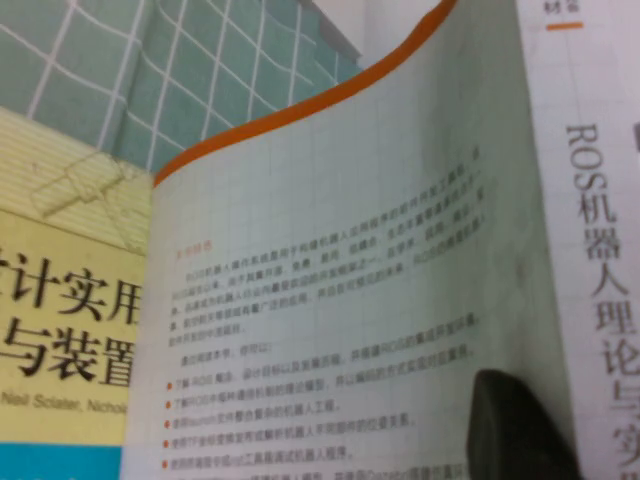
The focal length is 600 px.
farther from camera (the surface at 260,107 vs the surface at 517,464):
surface at 260,107
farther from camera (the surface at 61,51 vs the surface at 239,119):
surface at 239,119
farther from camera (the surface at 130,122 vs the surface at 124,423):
surface at 130,122
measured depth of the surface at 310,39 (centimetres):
56.3
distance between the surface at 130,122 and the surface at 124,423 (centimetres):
20.3
